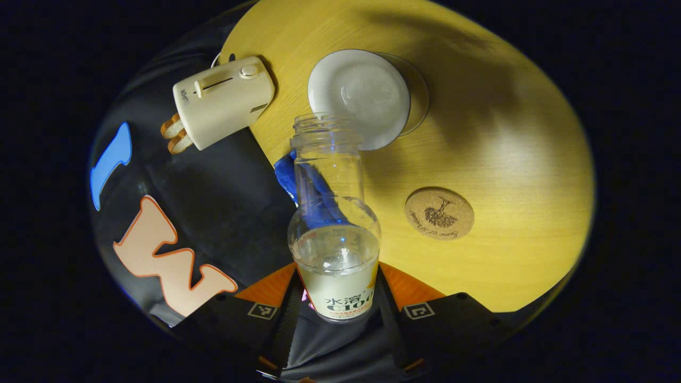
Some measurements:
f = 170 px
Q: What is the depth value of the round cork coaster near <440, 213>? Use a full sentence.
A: From where the picture was taken, the round cork coaster near <440, 213> is about 7.0 inches away.
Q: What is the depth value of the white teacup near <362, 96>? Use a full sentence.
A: From where the picture was taken, the white teacup near <362, 96> is about 4.4 inches away.
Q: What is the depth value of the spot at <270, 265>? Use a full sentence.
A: From where the picture was taken, the spot at <270, 265> is about 16.7 inches away.
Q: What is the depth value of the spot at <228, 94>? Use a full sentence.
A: From where the picture was taken, the spot at <228, 94> is about 6.3 inches away.
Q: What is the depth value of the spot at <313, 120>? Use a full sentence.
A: From where the picture was taken, the spot at <313, 120> is about 3.1 inches away.
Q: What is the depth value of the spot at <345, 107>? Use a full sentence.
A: From where the picture was taken, the spot at <345, 107> is about 5.0 inches away.
